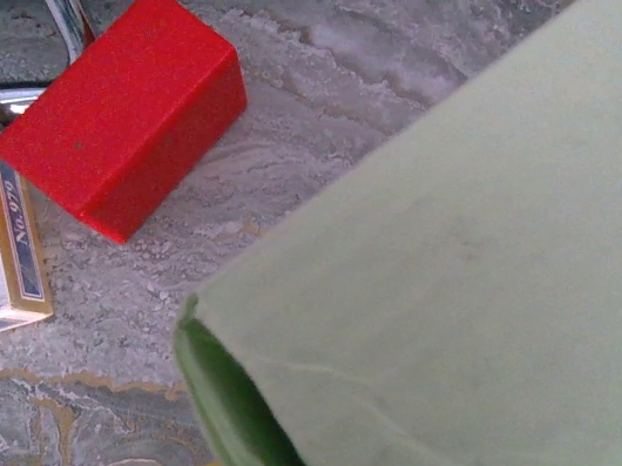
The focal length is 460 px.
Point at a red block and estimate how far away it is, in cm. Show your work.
Position in the image: (112, 137)
Endpoints: (53, 199), (208, 27)
Span in pixels = √((208 − 53)² + (199 − 27)²) = 232 px
True span ≈ 5.9 cm
Depth = focal length × true span / span in pixels = 460 × 5.9 / 232 = 11.7 cm
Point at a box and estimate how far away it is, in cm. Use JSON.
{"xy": [4, 294], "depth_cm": 11.6}
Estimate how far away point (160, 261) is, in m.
0.139
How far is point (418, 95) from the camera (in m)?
0.154
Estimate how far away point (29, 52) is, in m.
0.144
